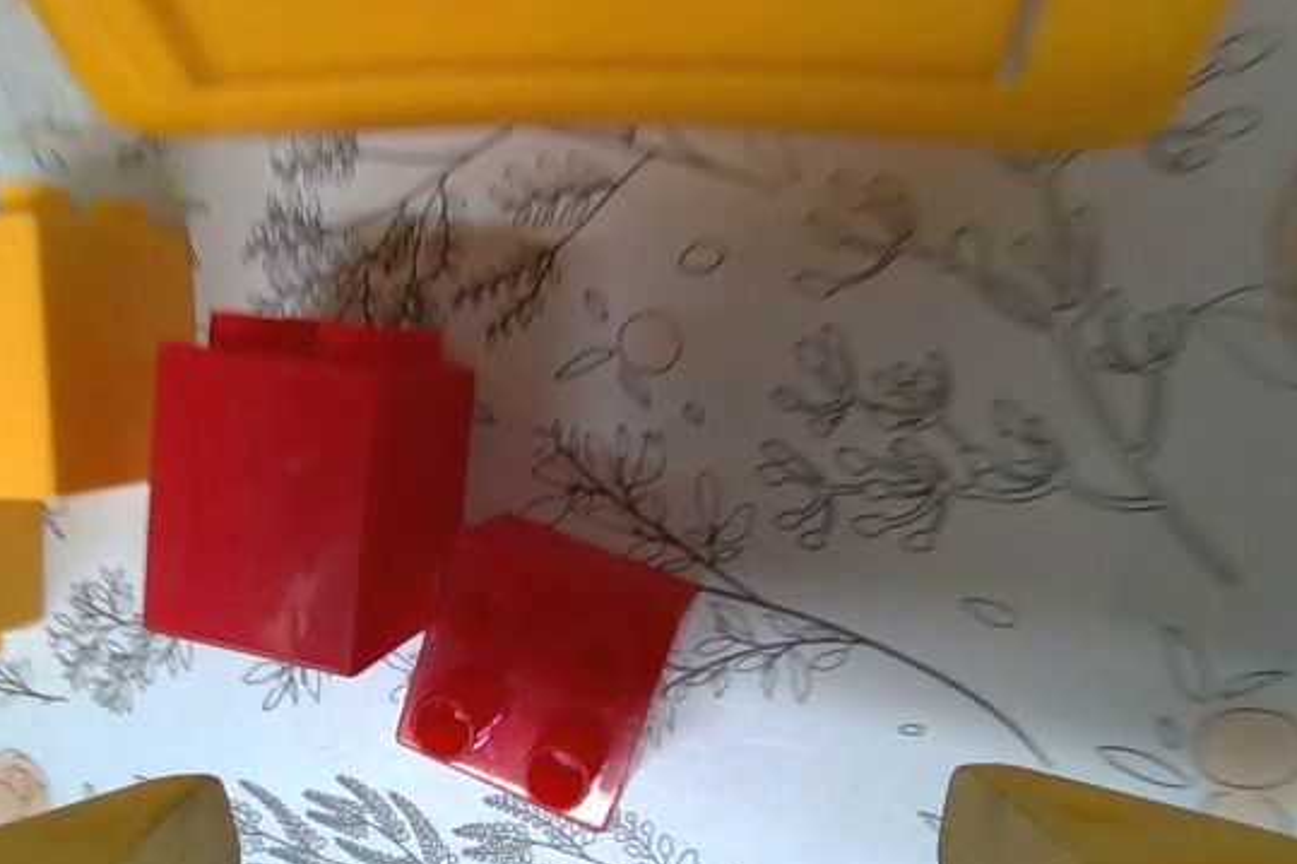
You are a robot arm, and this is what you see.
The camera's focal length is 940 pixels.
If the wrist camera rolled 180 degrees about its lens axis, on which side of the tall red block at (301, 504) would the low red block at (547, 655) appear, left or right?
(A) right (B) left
B
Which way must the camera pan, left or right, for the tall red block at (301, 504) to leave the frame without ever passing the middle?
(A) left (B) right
B
